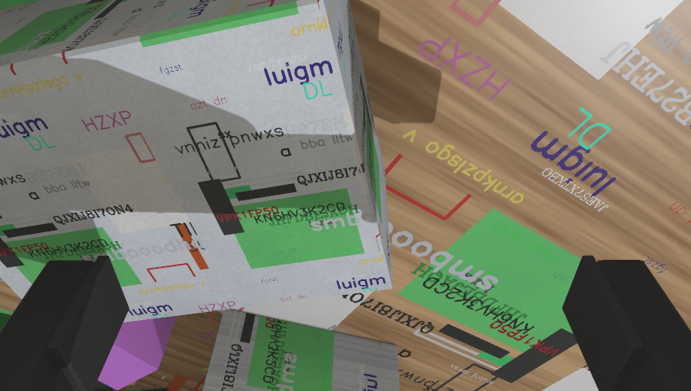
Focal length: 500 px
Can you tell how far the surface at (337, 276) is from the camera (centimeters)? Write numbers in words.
Thirteen centimetres

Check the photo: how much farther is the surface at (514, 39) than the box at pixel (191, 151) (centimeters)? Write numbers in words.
Four centimetres

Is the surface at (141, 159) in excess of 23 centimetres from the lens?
No

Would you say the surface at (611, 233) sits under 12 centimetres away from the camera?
No

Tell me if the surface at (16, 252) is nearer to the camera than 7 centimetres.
No

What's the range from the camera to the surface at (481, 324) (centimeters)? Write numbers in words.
Twenty-two centimetres

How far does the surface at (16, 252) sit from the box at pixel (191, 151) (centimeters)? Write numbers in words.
Six centimetres

